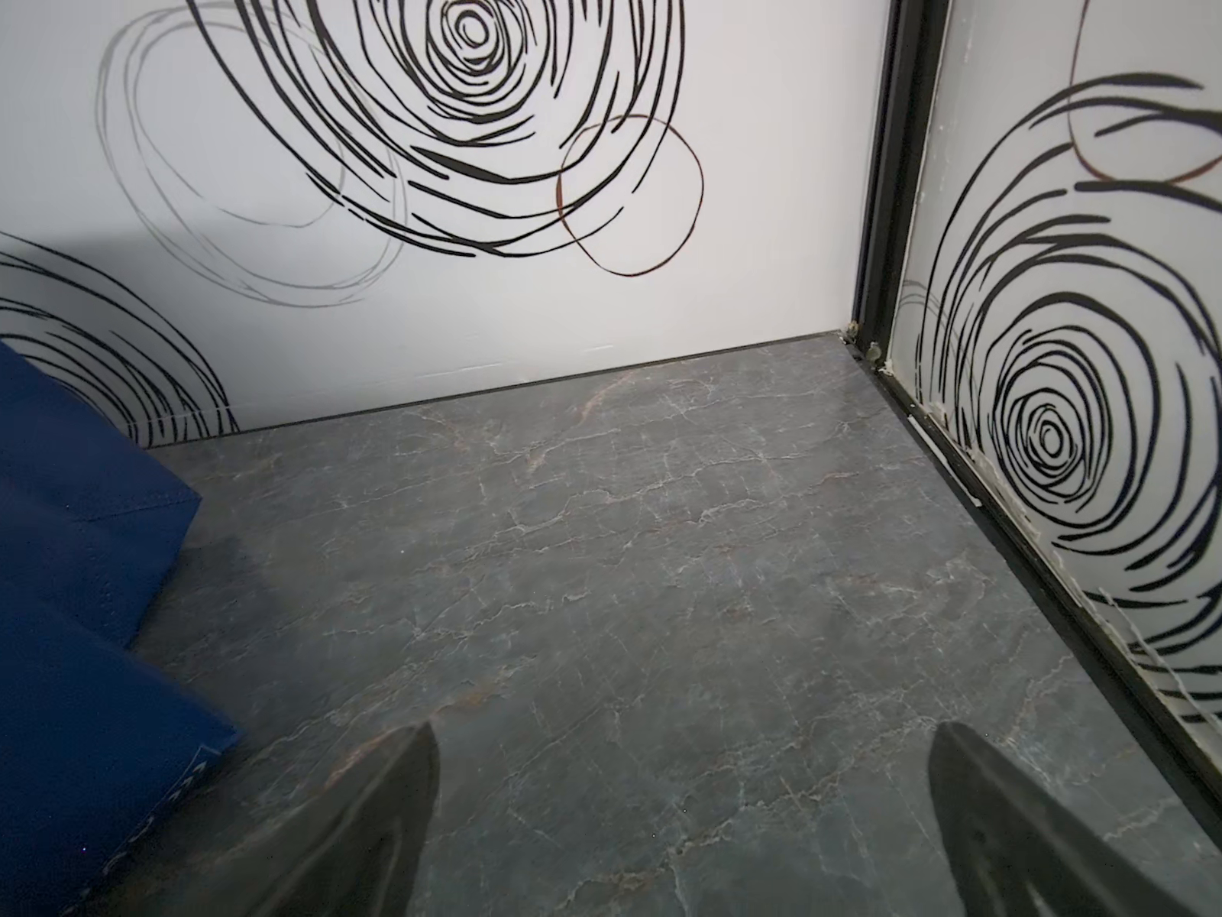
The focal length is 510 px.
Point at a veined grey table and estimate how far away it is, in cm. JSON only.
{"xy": [680, 555], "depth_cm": 30.4}
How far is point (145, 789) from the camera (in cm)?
20.7
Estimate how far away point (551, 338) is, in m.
0.486
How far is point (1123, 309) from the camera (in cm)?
25.8
